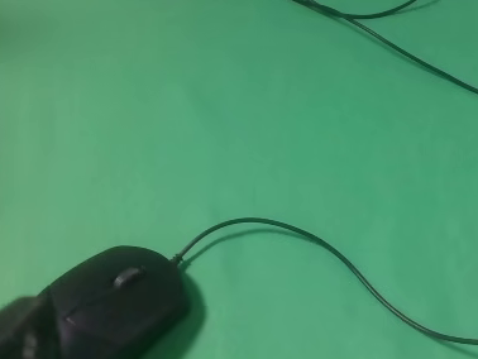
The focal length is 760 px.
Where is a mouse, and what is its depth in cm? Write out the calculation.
Position in the image: (119, 300)
Edge pixels: (60, 278), (138, 357)
Span in pixels = √((138 − 60)² + (357 − 278)²) = 111 px
Real span ≈ 5.8 cm
Depth = focal length × real span ÷ span in pixels = 760 × 5.8 ÷ 111 = 39.7 cm
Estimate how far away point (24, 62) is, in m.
0.563
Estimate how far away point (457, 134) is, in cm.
47.8
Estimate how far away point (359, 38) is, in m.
0.550
